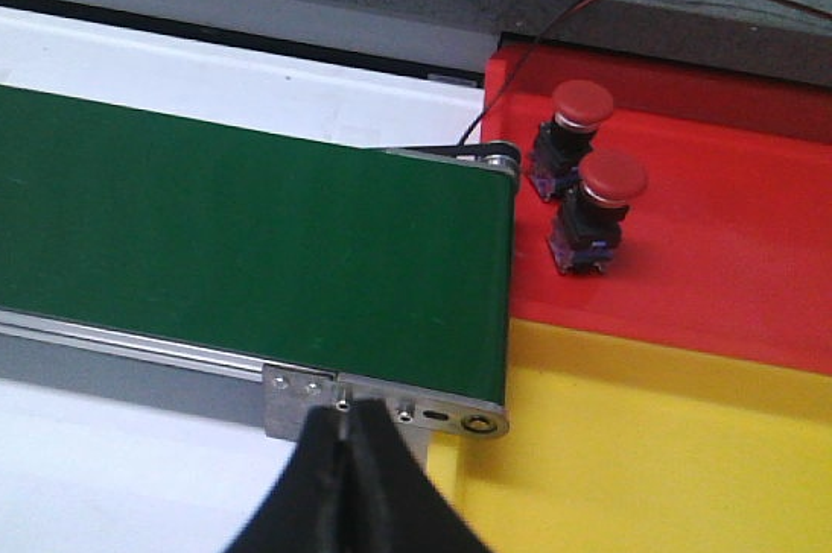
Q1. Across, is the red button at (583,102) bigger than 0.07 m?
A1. Nope

